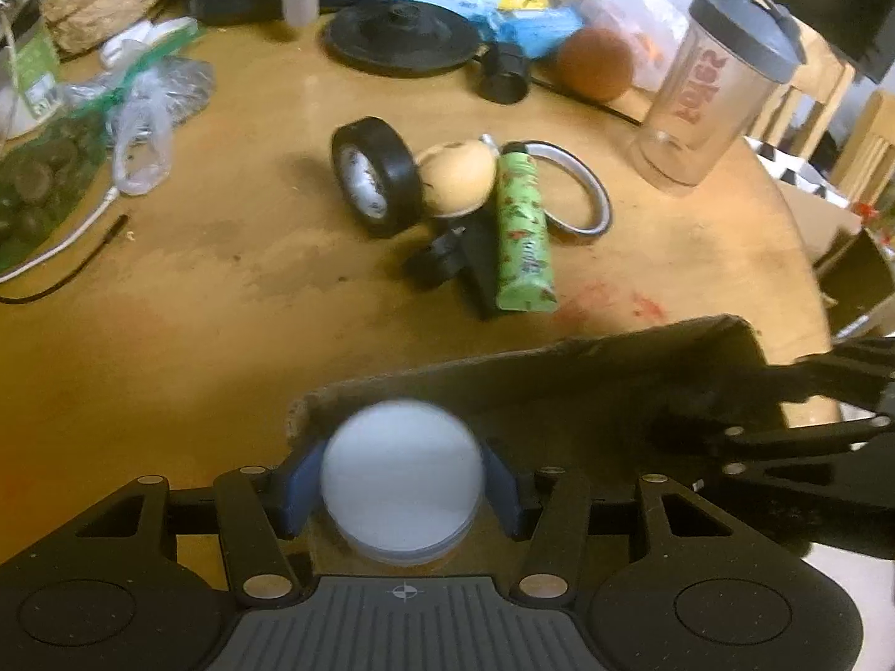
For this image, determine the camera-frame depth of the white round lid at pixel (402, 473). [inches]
4.9 inches
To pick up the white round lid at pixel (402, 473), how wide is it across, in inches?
1.7 inches
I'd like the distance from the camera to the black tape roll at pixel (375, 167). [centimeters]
23.5 centimeters
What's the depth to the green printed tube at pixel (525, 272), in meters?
0.257 meters
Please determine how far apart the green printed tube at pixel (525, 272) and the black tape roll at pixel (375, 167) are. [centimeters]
10.1 centimeters
